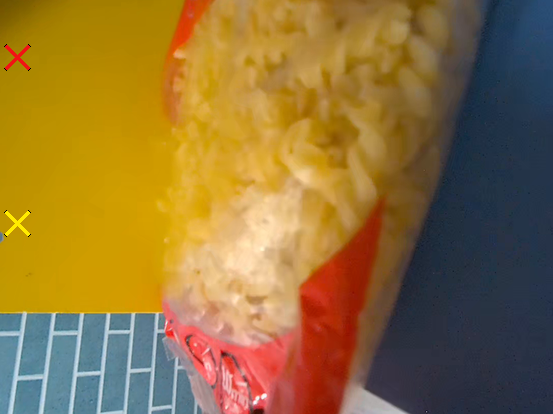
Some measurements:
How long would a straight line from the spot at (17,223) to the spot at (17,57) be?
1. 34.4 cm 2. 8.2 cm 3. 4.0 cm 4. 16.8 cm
2
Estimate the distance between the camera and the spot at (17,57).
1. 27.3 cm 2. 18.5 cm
2
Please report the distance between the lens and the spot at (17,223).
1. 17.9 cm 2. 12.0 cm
1
